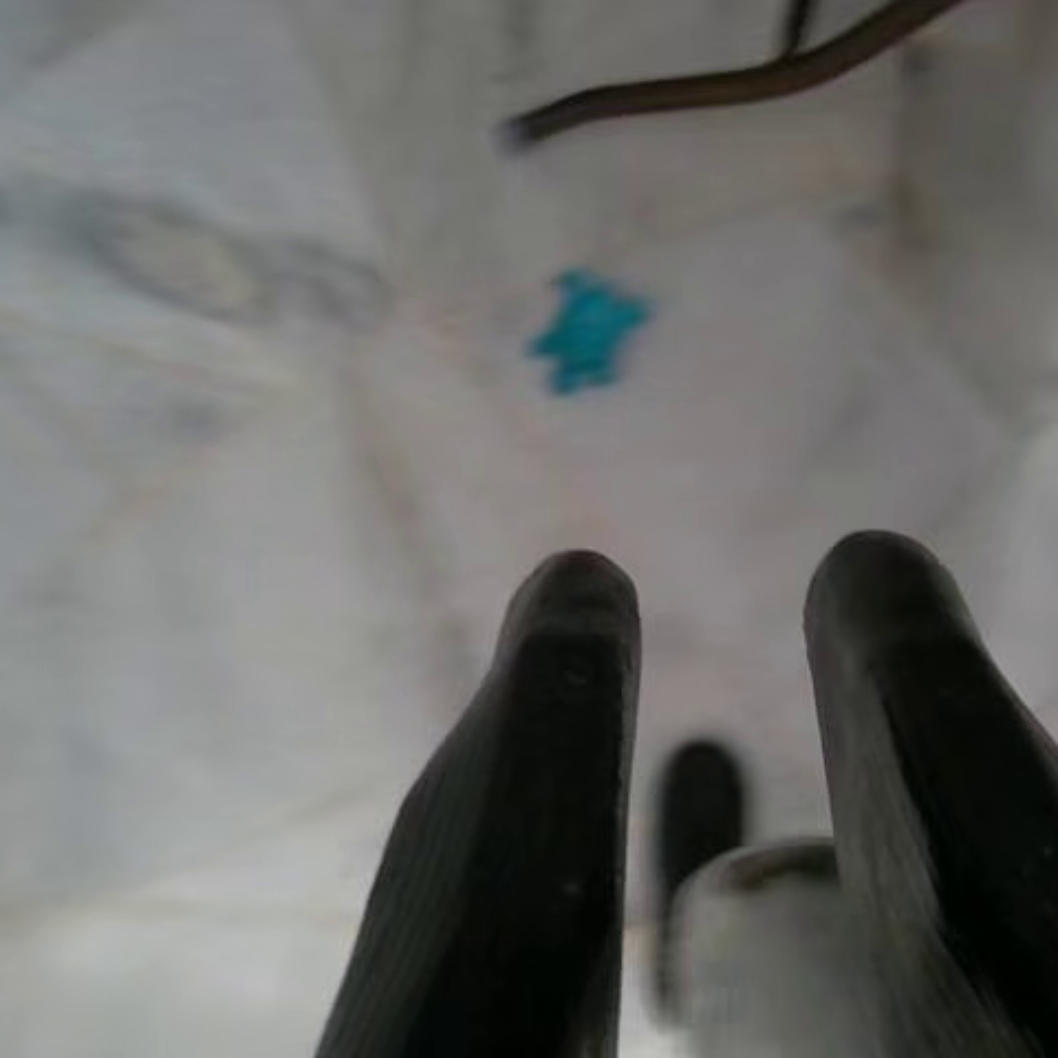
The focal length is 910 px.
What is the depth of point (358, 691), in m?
0.641
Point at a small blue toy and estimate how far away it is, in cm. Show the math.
Position in the image: (585, 340)
Endpoints: (554, 393), (609, 283)
Size in the image = √((609 − 554)² + (393 − 283)²) = 123 px
Actual size ≈ 9.7 cm
Distance = focal length × actual size ÷ size in the image = 910 × 9.7 ÷ 123 = 71.8 cm
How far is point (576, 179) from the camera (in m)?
0.720
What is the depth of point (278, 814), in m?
0.633
